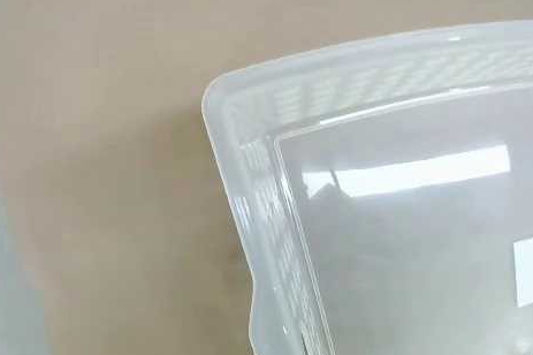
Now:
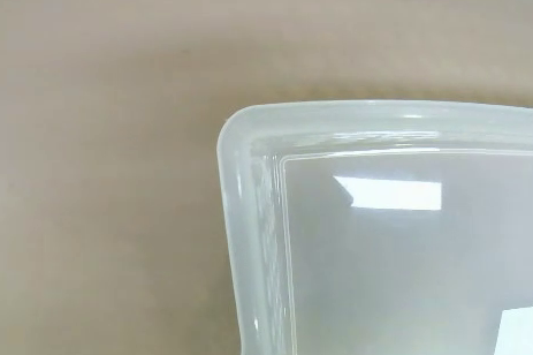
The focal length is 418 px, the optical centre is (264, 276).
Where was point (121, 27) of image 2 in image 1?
out of view
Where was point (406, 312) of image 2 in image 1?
out of view
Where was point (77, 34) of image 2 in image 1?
out of view
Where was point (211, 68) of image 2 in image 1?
out of view
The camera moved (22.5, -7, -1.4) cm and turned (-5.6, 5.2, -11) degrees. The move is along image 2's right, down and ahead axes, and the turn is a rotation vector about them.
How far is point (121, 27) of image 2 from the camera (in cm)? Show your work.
In image 1: out of view, so can't triangulate
Depth ≈ 14.2 cm
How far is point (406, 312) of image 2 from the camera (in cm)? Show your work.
In image 1: out of view, so can't triangulate
Depth ≈ 18.2 cm
